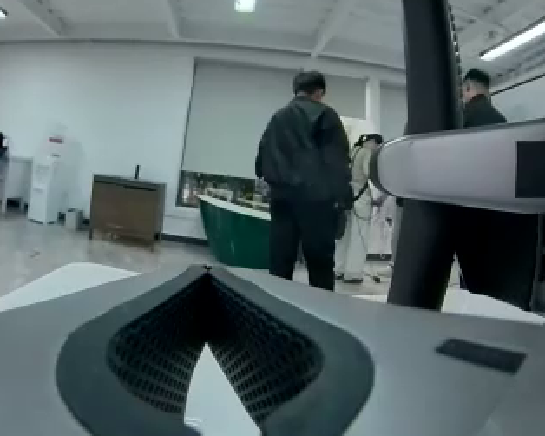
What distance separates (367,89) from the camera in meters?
3.54

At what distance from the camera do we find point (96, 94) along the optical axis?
270.8 centimetres

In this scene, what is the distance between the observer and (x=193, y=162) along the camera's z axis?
10.690 feet

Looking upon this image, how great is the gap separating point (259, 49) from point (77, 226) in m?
3.38

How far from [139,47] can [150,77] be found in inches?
19.60

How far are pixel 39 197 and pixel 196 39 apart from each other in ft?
9.47

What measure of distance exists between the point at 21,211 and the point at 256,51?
13.082 ft

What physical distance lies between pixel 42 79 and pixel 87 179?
1.74 meters

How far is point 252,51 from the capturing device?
3.11m

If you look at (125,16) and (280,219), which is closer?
(280,219)

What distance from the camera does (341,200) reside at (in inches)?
59.38

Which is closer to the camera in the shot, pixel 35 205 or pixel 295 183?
pixel 295 183

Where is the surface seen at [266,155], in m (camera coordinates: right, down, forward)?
(-0.029, -0.375, 1.584)

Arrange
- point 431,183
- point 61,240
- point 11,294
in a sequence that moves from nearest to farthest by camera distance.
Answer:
point 431,183
point 11,294
point 61,240

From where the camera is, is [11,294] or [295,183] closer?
[11,294]

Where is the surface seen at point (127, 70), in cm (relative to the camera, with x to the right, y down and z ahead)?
(-190.8, -193.3, 275.6)

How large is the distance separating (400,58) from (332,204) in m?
3.19

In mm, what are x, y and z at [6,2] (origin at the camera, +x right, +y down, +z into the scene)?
(-3354, -2592, 1459)

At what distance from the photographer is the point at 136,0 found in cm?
203.9

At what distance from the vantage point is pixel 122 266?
6.923ft

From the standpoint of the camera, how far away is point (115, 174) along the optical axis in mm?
2967

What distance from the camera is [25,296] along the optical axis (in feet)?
1.53

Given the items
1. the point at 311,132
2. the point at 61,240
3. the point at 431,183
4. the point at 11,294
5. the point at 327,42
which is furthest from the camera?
the point at 327,42
